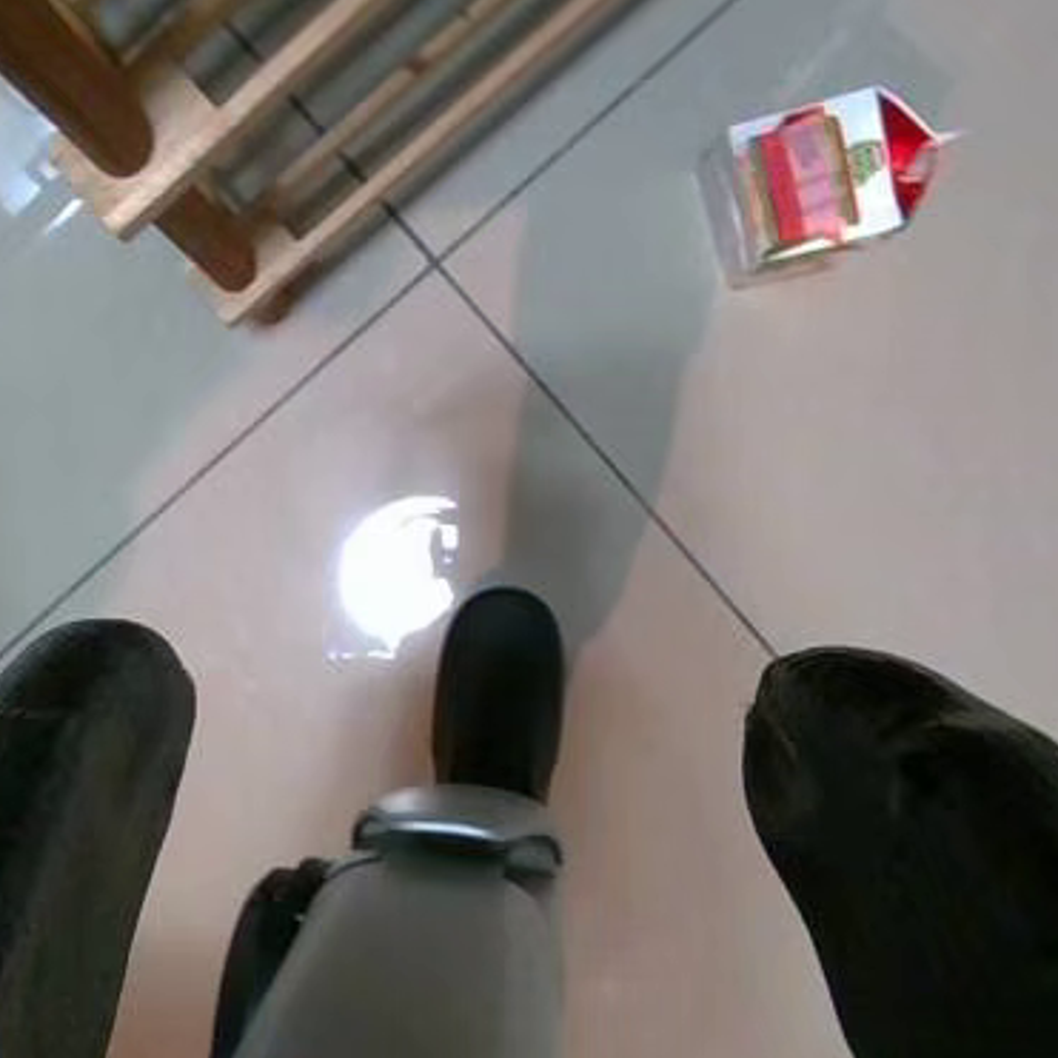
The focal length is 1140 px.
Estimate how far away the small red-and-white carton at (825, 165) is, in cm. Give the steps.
True size ≈ 7.0 cm
Opposite edges: (808, 106), (848, 246)
Size in the image = √((848 − 808)² + (246 − 106)²) = 146 px
Distance = focal length × true size ÷ size in the image = 1140 × 7.0 ÷ 146 = 54.7 cm
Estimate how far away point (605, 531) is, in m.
0.645
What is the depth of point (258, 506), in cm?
66.5
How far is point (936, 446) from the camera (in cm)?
60.1
